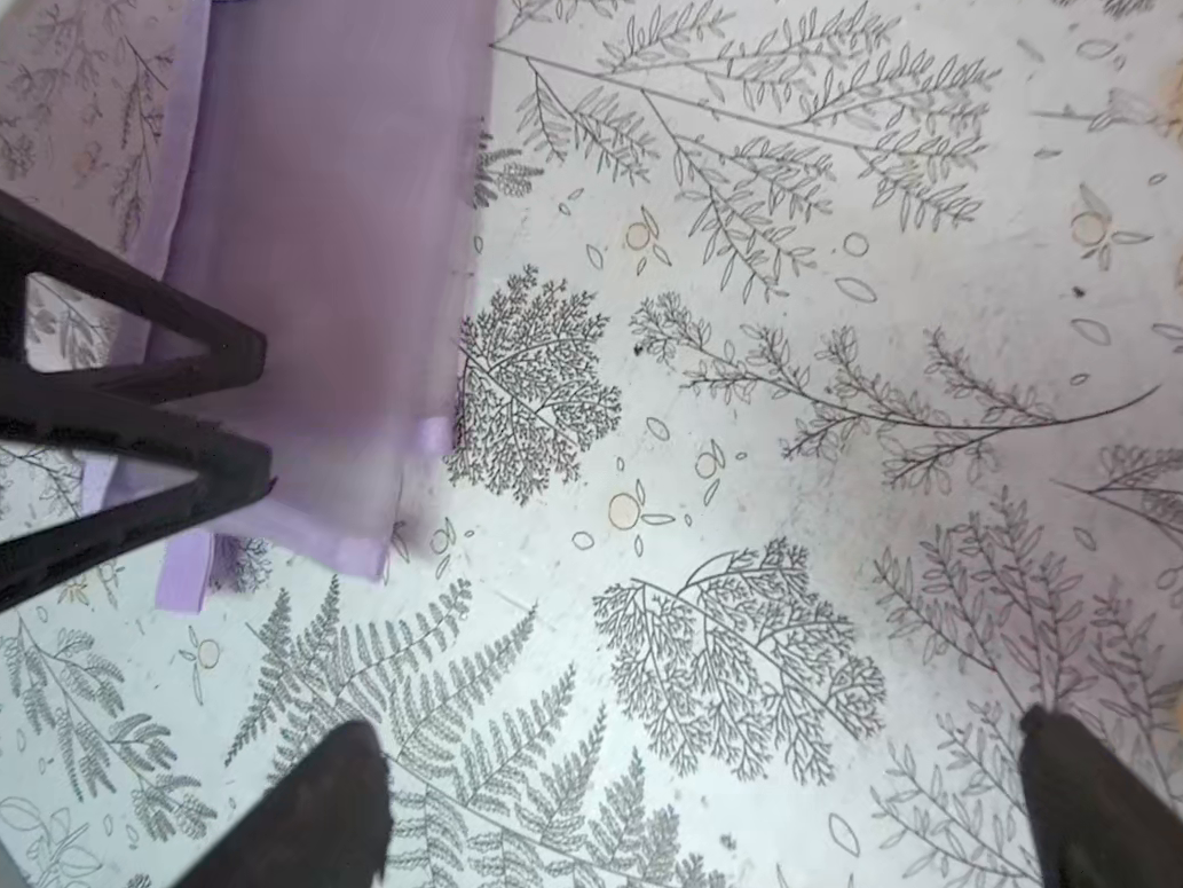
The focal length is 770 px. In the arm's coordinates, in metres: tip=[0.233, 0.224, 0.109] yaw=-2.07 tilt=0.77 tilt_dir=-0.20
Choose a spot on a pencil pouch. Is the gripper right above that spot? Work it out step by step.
Pencil pouch: pixel (342, 171)
Going straight down, the gripper lands at: (821, 664)
Error right in the image ~ -0.156 m
Error up in the image ~ 0.140 m
Image right, in the arm's axes = (cos(yaw), sin(yaw)) = (cos(-2.07), sin(-2.07)) = (-0.479, -0.878)
Image up, in the arm's axes = (-sin(yaw), cos(yaw)) = (0.878, -0.479)
Move = error right * image right + error up * image up = -0.156 * (-0.479, -0.878) + 0.140 * (0.878, -0.479) = (0.198, 0.070) m
Target = tip + move = (0.233, 0.224) + (0.198, 0.070) = (0.431, 0.294) m
Length of the move = sqrt(0.198**2 + 0.070**2) = 0.210 m
Lined up (within 0.02 m)? 0.210 >= 0.02, so no
